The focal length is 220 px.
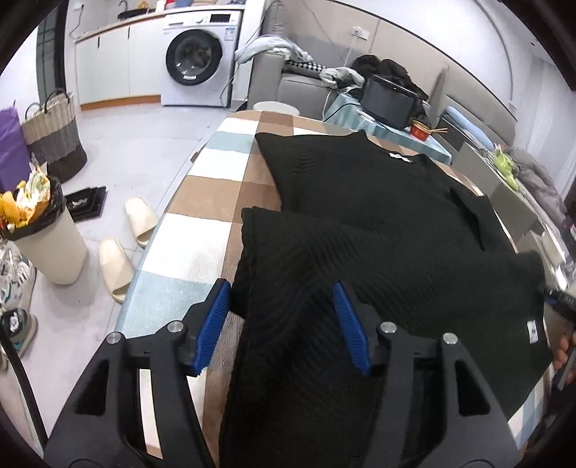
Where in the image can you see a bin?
(46, 244)

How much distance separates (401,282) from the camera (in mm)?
157

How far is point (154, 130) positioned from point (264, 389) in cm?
162.0

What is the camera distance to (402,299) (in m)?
0.149

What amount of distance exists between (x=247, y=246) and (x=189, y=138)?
4.320 ft

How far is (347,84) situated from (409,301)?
5.087ft

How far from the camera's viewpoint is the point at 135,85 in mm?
1399

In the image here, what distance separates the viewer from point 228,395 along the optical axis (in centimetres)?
10.3

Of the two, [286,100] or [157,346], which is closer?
[157,346]

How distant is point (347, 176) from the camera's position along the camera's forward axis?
0.861 feet

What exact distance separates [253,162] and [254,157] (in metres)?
0.013

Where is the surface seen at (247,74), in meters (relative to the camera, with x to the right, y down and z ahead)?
(-0.259, -1.164, 1.393)

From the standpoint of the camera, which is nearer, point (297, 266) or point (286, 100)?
point (297, 266)

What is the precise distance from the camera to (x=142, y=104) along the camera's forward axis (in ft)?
5.126

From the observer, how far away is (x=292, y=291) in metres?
0.135

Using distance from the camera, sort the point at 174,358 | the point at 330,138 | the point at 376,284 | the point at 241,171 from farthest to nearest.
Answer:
the point at 330,138 → the point at 241,171 → the point at 376,284 → the point at 174,358

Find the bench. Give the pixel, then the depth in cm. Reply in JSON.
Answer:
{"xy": [202, 202], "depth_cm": 21.2}

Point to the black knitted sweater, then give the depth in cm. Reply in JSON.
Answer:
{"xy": [378, 223], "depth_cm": 21.5}

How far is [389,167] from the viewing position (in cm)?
31.7

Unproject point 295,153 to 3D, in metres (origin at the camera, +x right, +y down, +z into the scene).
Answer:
(0.018, -0.093, 0.270)
